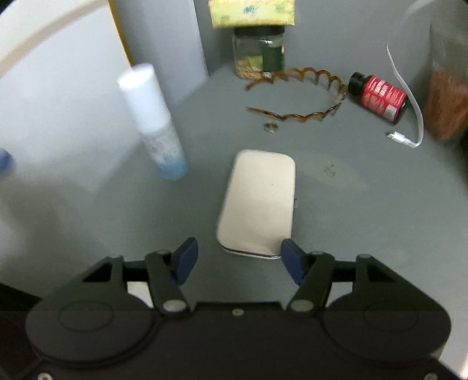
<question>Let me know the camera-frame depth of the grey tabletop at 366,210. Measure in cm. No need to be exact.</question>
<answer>about 20 centimetres</answer>
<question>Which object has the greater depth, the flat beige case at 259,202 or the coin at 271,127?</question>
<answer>the coin</answer>
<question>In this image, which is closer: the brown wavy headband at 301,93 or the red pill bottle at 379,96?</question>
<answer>the red pill bottle</answer>
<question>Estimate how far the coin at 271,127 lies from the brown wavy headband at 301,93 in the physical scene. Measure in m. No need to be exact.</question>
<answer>about 0.10 metres</answer>
